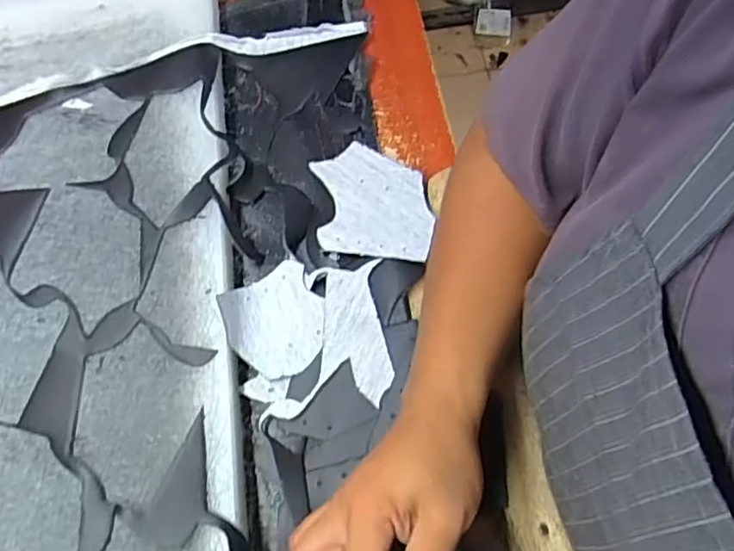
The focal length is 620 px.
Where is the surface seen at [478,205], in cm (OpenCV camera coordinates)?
(7.4, -4.7, 41.2)

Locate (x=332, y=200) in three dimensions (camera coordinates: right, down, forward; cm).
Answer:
(-3.2, -6.9, 56.9)

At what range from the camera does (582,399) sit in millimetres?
273

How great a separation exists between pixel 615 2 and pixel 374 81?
0.361 meters

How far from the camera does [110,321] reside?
0.503 m

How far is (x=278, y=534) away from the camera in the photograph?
0.464m

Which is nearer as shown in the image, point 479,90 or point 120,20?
point 120,20

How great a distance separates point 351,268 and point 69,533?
0.287 meters

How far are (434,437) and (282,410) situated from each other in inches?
7.39

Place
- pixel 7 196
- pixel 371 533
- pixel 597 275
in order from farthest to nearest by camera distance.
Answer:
1. pixel 7 196
2. pixel 371 533
3. pixel 597 275

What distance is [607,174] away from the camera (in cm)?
29.3

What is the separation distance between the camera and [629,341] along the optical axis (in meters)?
0.254

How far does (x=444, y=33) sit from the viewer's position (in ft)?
6.252

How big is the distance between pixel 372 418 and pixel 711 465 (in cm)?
29.4

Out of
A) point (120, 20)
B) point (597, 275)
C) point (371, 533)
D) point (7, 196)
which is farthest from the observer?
point (120, 20)

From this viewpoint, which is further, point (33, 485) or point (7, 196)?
point (7, 196)

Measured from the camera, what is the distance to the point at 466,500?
1.075 ft

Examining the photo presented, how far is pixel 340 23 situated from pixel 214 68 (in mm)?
134

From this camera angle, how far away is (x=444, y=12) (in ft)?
6.199

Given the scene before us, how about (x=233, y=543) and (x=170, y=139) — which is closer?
(x=233, y=543)

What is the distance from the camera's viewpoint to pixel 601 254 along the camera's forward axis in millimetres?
267

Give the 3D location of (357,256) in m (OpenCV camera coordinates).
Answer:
(-0.008, -0.016, 0.528)

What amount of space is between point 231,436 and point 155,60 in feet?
1.232
